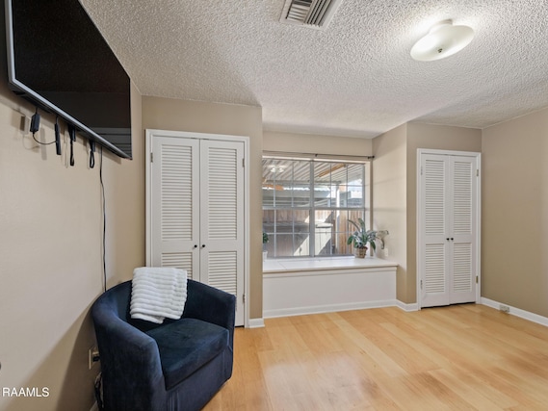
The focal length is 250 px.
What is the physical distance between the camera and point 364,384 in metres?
1.83

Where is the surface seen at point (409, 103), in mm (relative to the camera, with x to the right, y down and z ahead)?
(1438, -1081, 2654)

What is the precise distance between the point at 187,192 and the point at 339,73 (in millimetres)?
1782

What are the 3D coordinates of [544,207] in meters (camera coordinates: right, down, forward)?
(2.97, 0.02, 2.76)

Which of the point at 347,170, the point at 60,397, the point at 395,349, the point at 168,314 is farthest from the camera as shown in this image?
the point at 347,170

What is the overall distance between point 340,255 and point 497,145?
2510 mm

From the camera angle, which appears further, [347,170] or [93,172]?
[347,170]

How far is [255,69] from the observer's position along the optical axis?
79.3 inches

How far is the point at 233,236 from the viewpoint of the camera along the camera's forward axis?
8.64 ft

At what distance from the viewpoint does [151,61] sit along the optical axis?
6.26ft

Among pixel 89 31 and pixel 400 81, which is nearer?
pixel 89 31

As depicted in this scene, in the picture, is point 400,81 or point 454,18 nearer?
point 454,18

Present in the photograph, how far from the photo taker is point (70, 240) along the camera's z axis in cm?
133

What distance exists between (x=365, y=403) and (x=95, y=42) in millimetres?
2792

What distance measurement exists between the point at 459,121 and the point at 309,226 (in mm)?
2377

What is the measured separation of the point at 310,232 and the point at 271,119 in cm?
175

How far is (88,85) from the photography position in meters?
1.32

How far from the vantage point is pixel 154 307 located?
1850mm

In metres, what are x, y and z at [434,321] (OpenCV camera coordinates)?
(1.85, 1.33, 2.88)

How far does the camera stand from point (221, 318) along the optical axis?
1878 millimetres

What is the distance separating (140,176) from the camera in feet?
7.88

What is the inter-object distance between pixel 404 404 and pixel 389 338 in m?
0.89

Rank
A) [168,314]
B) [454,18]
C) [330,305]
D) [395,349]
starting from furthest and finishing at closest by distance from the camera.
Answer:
[330,305] > [395,349] > [168,314] > [454,18]
